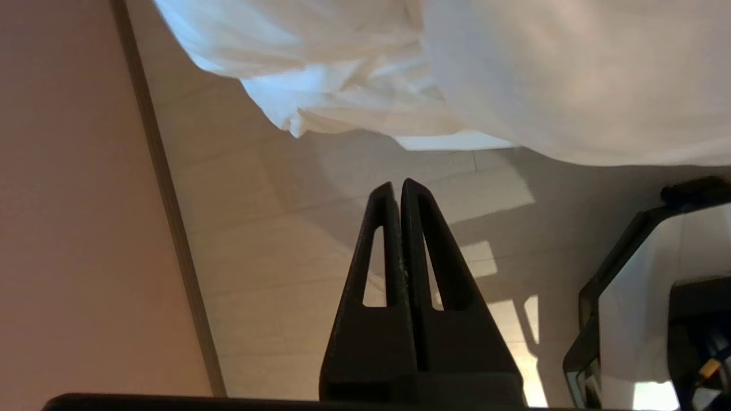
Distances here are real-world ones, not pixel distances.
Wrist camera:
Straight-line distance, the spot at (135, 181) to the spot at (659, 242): 119.2 cm.
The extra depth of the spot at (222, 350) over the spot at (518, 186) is 40.0 cm.
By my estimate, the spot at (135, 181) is 104.7 cm from the camera.
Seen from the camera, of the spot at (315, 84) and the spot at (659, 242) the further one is the spot at (659, 242).
